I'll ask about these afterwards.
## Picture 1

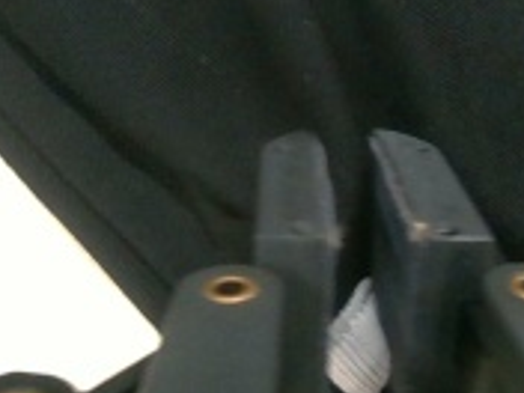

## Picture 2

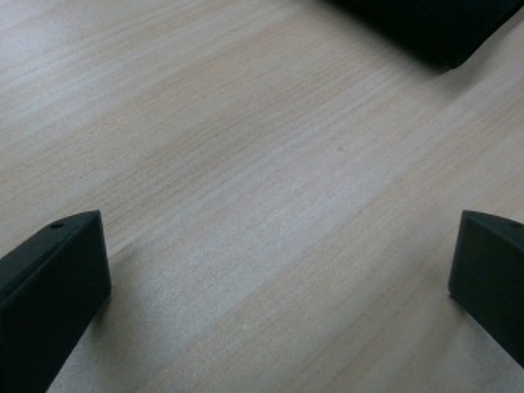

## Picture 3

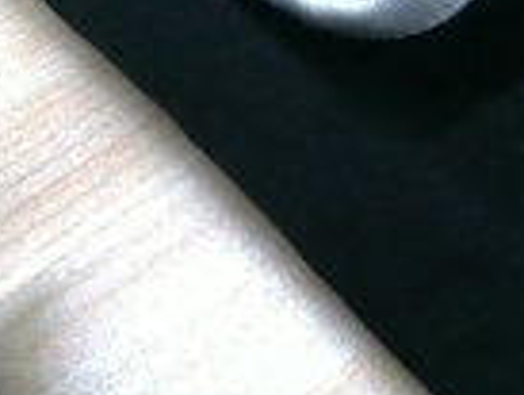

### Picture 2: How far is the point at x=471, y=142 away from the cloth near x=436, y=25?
Approximately 5.1 cm.

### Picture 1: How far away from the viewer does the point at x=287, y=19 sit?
I'd estimate 14.4 cm.

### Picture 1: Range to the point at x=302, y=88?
About 14.2 cm.

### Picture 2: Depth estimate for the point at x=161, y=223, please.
It's about 11.3 cm away.

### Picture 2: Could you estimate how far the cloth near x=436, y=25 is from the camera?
Depth: 14.5 cm.

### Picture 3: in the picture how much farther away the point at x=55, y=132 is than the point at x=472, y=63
by 2.3 cm

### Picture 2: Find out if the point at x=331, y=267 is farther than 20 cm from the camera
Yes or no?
No

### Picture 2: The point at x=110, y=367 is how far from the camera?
Somewhere near 9.4 cm.

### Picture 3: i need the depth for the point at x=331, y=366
10.5 cm or so.

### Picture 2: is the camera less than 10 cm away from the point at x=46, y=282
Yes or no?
Yes

